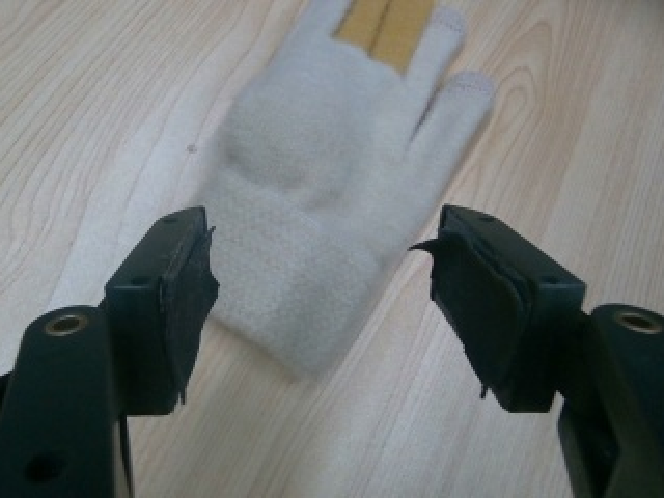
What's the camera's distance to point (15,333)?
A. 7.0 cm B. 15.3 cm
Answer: B.
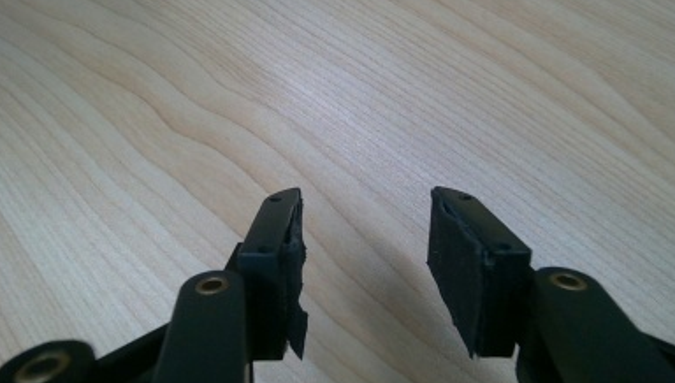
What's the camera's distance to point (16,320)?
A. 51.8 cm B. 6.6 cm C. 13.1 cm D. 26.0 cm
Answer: C.
